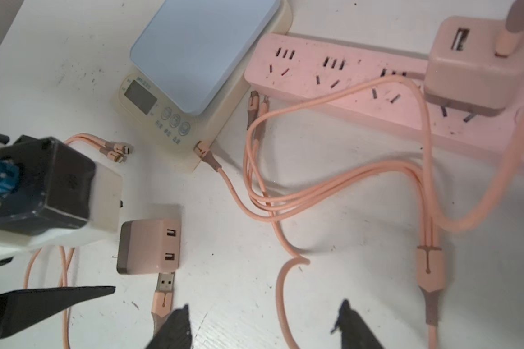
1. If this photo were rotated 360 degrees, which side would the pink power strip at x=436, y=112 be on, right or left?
right
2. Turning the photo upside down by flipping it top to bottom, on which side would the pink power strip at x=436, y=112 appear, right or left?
right
